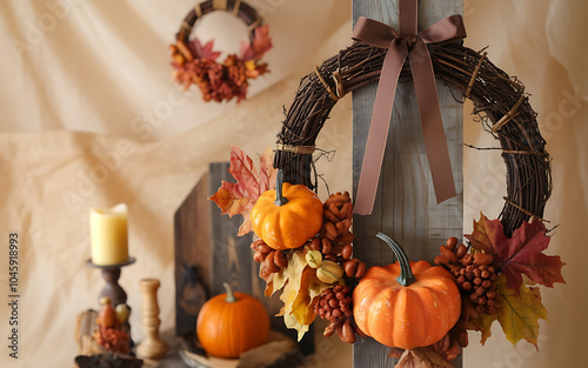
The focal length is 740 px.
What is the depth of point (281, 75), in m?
1.435
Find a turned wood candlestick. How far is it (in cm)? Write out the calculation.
Position in the image: (151, 322)
Edges: (148, 279), (152, 358)
Apparent span = sqrt((152 - 148)^2 + (358 - 279)^2) = 79 px
Real span: about 14.5 cm
Depth = focal length * real span / apparent span = 740 * 14.5 / 79 = 135.8 cm
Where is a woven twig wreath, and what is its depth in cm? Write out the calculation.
Position in the image: (458, 75)
Edges: (298, 92), (545, 141)
Apparent span = sqrt((545 - 298)^2 + (141 - 92)^2) = 252 px
Real span: about 30.0 cm
Depth = focal length * real span / apparent span = 740 * 30.0 / 252 = 88.1 cm
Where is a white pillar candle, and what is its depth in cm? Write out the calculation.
Position in the image: (108, 235)
Edges: (108, 265), (109, 208)
Apparent span = sqrt((109 - 108)^2 + (265 - 208)^2) = 57 px
Real span: about 10.3 cm
Depth = focal length * real span / apparent span = 740 * 10.3 / 57 = 133.7 cm
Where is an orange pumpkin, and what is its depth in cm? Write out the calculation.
Position in the image: (406, 302)
Edges: (353, 298), (460, 307)
Apparent span = sqrt((460 - 353)^2 + (307 - 298)^2) = 107 px
Real span: about 12.4 cm
Depth = focal length * real span / apparent span = 740 * 12.4 / 107 = 85.8 cm
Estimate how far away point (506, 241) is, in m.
0.874
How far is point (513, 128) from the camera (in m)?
0.868
